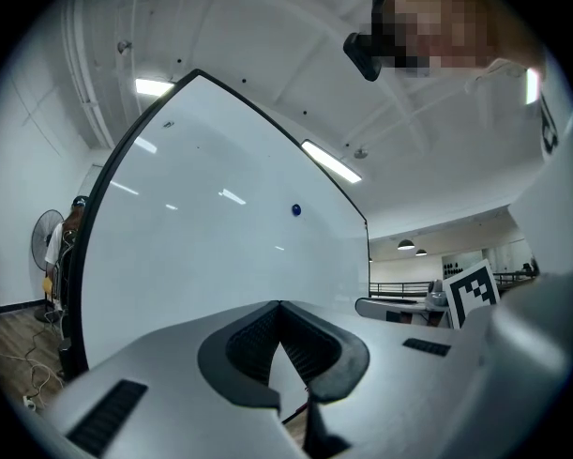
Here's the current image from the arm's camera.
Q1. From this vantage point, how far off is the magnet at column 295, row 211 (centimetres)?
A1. 35.0 centimetres

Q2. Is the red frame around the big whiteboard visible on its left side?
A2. The frame is visible on the left side, but it is black, not red.

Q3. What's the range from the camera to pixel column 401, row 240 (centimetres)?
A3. 382.2 centimetres

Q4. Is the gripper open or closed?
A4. Closed, with the tips together

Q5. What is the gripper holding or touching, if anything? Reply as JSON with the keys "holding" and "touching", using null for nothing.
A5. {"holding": null, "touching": null}

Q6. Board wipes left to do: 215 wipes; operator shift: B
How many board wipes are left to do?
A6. 215 wipes

